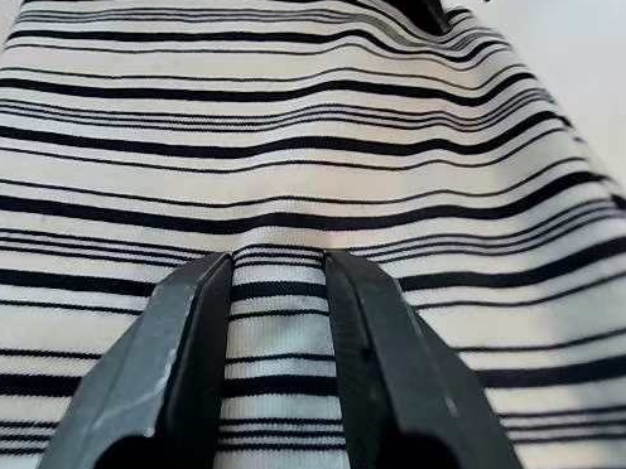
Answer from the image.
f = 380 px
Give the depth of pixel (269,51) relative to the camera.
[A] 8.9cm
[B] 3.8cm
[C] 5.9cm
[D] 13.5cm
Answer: D
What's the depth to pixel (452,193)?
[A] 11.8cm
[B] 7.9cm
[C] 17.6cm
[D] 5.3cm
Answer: A
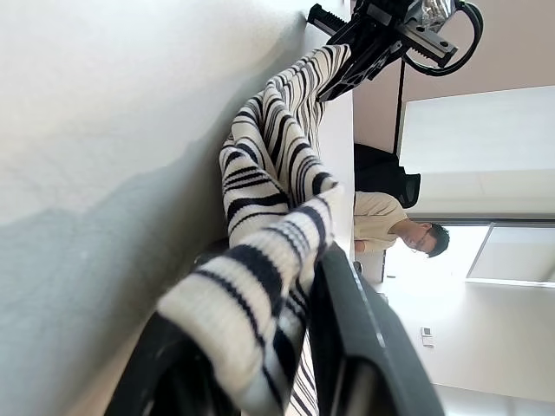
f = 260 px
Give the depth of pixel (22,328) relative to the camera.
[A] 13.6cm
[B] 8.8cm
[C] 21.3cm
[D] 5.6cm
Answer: D
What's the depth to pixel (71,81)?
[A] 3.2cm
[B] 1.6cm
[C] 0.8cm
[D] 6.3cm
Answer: D
